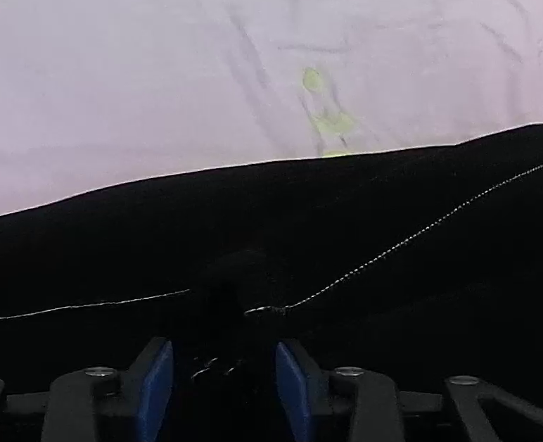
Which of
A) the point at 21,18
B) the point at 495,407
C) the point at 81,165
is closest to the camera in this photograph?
the point at 495,407

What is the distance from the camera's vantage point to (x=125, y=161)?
0.935 feet

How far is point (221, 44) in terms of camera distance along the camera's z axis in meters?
0.35

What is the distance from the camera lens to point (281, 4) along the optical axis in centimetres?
38.6

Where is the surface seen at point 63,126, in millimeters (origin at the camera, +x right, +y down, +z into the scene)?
(-124, -58, 293)

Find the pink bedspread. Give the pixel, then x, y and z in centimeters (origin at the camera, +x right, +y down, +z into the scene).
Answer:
[79,35], at (-13.5, -13.3, 33.8)

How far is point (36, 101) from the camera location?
30.0 cm

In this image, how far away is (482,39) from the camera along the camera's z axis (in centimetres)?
41.4

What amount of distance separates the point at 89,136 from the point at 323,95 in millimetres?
152

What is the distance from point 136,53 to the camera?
33.4 centimetres

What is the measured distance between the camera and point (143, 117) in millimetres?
304

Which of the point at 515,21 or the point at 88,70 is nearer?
the point at 88,70

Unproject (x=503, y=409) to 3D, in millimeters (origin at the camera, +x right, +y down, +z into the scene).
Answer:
(44, 35, 87)

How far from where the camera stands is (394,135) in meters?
0.33

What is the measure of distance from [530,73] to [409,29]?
116 millimetres

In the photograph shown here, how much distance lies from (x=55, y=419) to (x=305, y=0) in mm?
387

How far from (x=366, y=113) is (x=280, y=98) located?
5.7cm

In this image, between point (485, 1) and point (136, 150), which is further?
point (485, 1)
